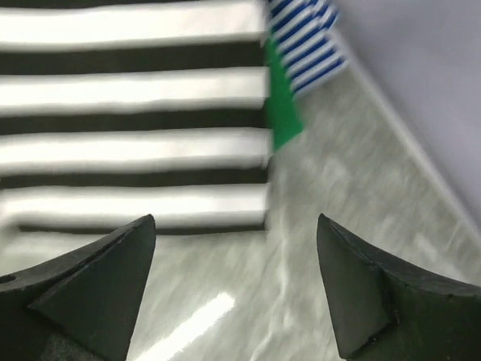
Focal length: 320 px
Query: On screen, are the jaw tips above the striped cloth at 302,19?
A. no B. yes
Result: A
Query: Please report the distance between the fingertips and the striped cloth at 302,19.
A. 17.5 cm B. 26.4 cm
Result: A
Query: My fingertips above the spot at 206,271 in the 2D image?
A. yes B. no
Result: A
